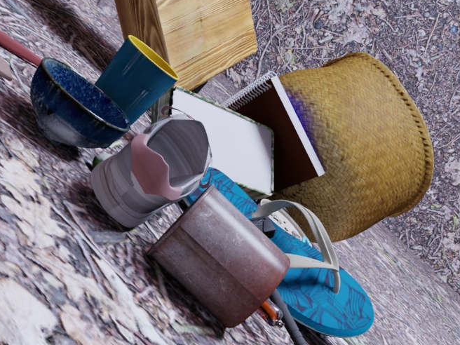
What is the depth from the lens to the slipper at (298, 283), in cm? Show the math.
Edge pixels: (195, 190), (364, 332)
Physical size parallel to the image plane ≈ 27.0 cm
Size in pixels = √((364 - 195)² + (332 - 190)²) = 221 px
Focal length ≈ 640 px
Depth = focal length · physical size / size in pixels = 640 · 27.0 / 221 = 78.2 cm
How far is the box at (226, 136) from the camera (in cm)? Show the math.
Edge pixels: (156, 102), (273, 191)
Physical size parallel to the image plane ≈ 21.0 cm
Size in pixels = √((273 - 156)² + (191 - 102)²) = 147 px
Depth = focal length · physical size / size in pixels = 640 · 21.0 / 147 = 91.4 cm
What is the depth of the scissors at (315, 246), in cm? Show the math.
Edge pixels: (307, 242), (318, 338)
Physical size parallel to the image plane ≈ 12.6 cm
Size in pixels = √((318 - 307)² + (338 - 242)²) = 97 px
Depth = focal length · physical size / size in pixels = 640 · 12.6 / 97 = 83.1 cm
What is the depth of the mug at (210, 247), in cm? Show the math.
Edge pixels: (179, 216), (267, 299)
Physical size parallel to the image plane ≈ 11.6 cm
Size in pixels = √((267 - 179)² + (299 - 216)²) = 121 px
Depth = focal length · physical size / size in pixels = 640 · 11.6 / 121 = 61.4 cm
